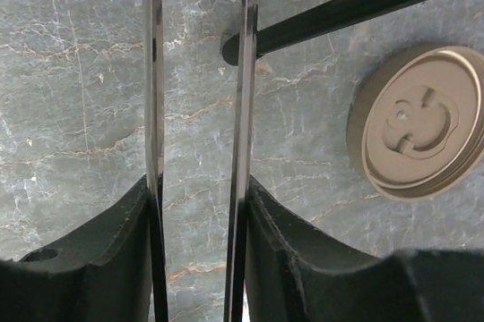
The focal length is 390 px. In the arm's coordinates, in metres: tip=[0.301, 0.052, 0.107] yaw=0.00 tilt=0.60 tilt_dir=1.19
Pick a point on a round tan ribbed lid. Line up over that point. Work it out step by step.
Round tan ribbed lid: pixel (424, 114)
Where the gripper would land: (161, 114)
Gap right in the image ≈ 0.195 m
Gap up in the image ≈ -0.013 m
Image right, in the arm's axes = (cos(yaw), sin(yaw)) = (cos(0.00), sin(0.00)) = (1.000, 0.000)
Image up, in the arm's axes = (-sin(yaw), cos(yaw)) = (0.000, 1.000)
Move = gap right * image right + gap up * image up = 0.195 * (1.000, 0.000) + (-0.013) * (0.000, 1.000) = (0.195, -0.013) m
Target = tip + move = (0.301, 0.052) + (0.195, -0.013) = (0.496, 0.039) m
Distance to move = sqrt(0.195^2 + (-0.013)^2) = 0.195 m
Lined up already (within 0.02 m)? 0.195 >= 0.02, so no
